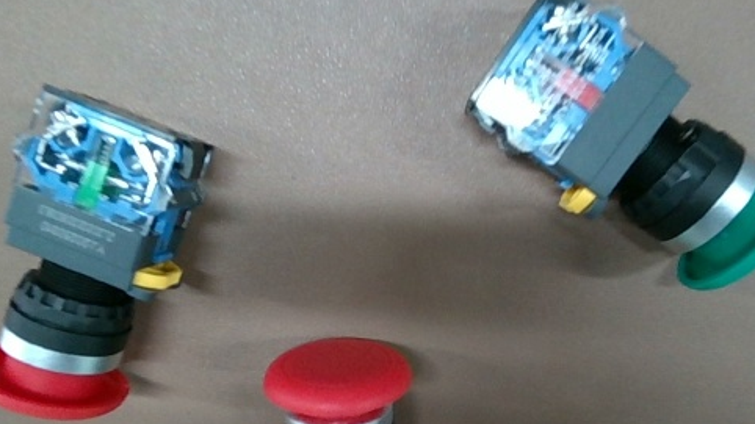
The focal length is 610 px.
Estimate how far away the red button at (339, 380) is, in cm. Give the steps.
Physical span ≈ 3.8 cm
Edges: (263, 380), (411, 380)
Apparent span = 411 - 263 = 148 px
Depth = focal length × physical span / apparent span = 610 × 3.8 / 148 = 15.7 cm
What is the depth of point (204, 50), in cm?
16.1
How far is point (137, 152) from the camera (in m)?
0.141
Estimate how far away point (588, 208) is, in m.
0.144
